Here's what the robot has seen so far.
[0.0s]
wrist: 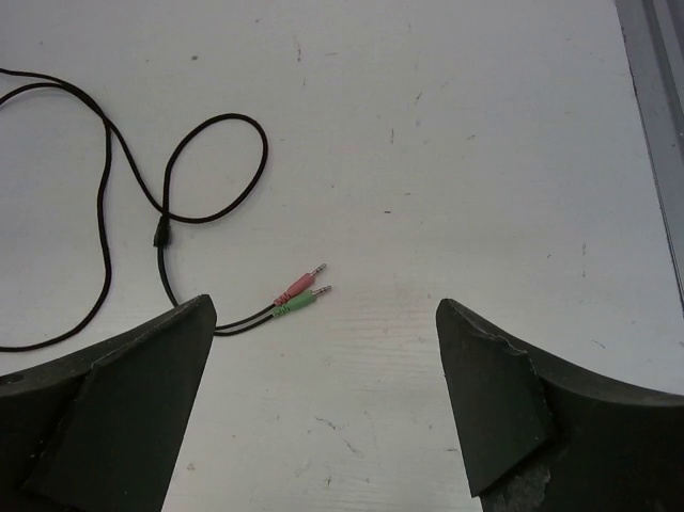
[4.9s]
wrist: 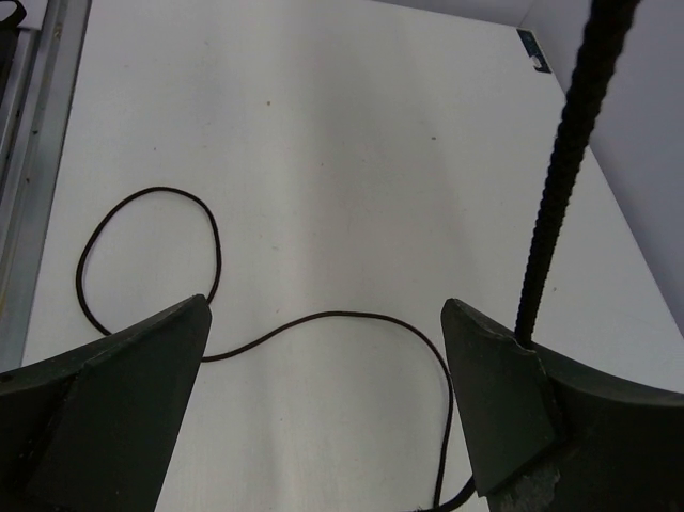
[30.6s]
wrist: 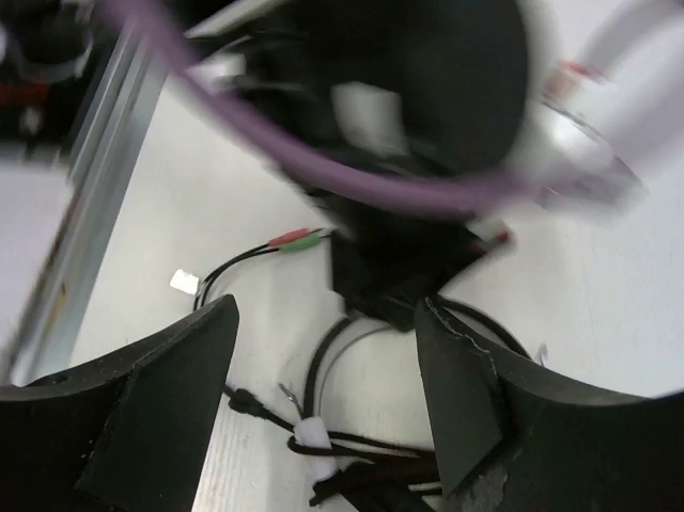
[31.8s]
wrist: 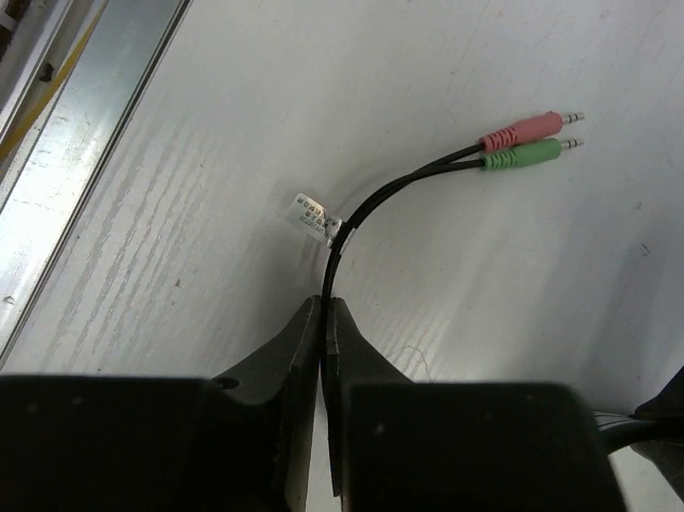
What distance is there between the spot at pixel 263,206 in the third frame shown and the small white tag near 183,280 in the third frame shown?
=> Around 87 mm, point to point.
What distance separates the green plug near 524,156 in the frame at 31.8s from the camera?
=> 159 mm from the camera.
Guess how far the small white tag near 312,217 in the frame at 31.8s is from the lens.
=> Looks like 148 mm.
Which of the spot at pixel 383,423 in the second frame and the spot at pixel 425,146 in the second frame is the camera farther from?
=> the spot at pixel 425,146 in the second frame
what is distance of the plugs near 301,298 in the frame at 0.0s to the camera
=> I'd estimate 314 mm.
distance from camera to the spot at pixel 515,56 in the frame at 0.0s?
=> Depth: 350 mm.
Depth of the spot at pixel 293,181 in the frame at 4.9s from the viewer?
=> 467 mm from the camera.
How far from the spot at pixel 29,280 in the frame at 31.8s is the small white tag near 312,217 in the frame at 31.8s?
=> roughly 93 mm
